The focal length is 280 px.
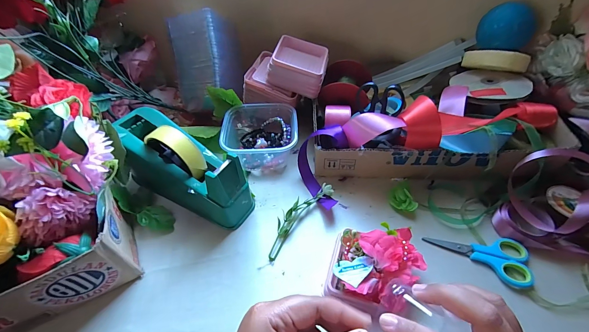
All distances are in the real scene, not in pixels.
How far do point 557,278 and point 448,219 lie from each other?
0.414ft

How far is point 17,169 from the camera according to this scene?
0.27 m

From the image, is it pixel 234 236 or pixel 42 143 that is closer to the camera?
pixel 42 143

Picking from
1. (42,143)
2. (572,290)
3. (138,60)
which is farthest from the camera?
(138,60)

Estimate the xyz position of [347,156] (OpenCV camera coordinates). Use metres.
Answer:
(0.077, -0.013, 0.406)

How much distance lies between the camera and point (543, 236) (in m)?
0.35

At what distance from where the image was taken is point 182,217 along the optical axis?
40.6 centimetres

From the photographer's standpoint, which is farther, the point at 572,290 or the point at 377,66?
the point at 377,66

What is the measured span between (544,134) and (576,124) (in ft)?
0.19

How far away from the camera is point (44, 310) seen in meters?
0.30

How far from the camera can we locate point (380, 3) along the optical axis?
0.52 metres

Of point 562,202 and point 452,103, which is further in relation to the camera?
point 452,103

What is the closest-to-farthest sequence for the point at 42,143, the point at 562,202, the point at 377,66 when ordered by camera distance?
the point at 42,143, the point at 562,202, the point at 377,66

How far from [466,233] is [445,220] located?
2.9cm

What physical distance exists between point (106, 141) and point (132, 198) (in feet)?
0.39

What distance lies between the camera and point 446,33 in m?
0.53

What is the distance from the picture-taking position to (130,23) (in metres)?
0.52

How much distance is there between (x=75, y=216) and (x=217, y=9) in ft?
1.41

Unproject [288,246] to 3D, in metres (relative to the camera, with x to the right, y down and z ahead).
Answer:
(-0.008, 0.107, 0.369)

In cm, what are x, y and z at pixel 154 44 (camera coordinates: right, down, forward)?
(-27.5, -23.7, 54.6)

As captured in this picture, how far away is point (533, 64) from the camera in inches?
20.01

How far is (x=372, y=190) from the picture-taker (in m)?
0.42

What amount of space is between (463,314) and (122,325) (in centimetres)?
34.7
